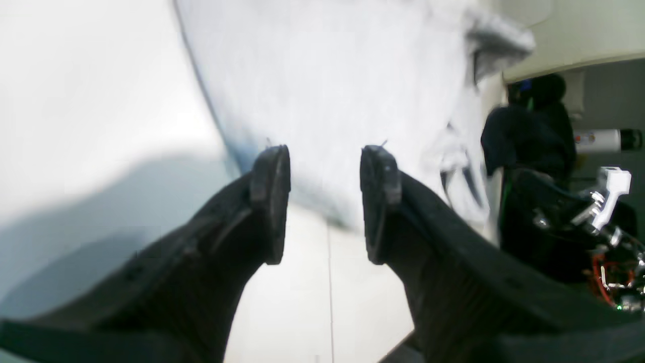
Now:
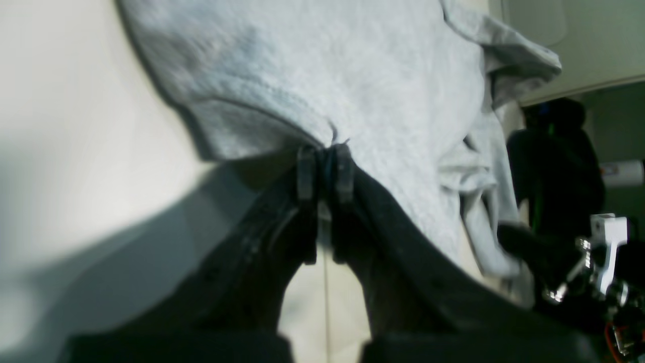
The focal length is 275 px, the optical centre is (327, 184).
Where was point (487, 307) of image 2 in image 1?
on the gripper
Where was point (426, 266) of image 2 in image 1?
on the gripper
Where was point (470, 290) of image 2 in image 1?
on the gripper
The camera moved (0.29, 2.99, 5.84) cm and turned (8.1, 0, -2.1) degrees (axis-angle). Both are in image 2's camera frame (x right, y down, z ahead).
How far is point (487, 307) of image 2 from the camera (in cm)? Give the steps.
In image 1: it moves with the camera, so can't triangulate
Depth ≈ 5.2 cm
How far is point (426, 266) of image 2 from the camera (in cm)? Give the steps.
In image 1: it moves with the camera, so can't triangulate
Depth ≈ 6.1 cm
